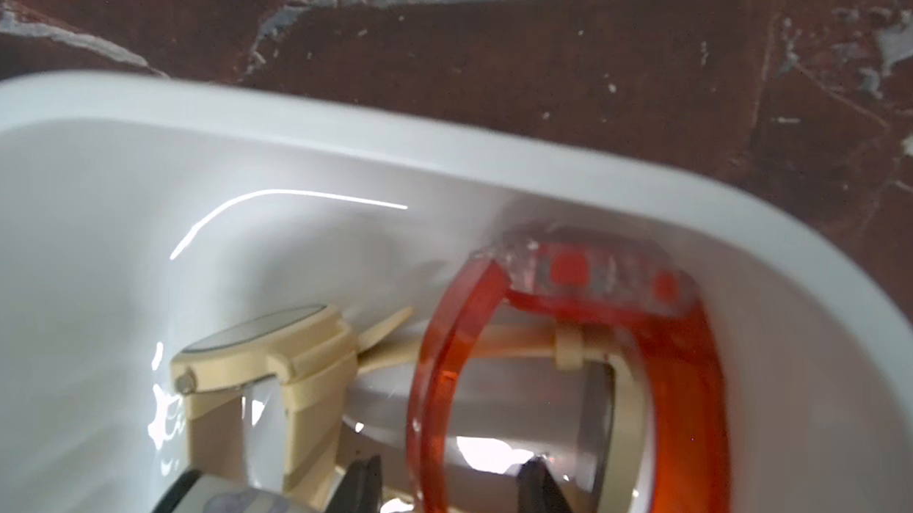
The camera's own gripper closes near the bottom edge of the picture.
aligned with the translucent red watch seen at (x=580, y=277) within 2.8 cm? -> No.
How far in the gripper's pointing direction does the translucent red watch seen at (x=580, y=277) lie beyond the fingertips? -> ~1.3 cm.
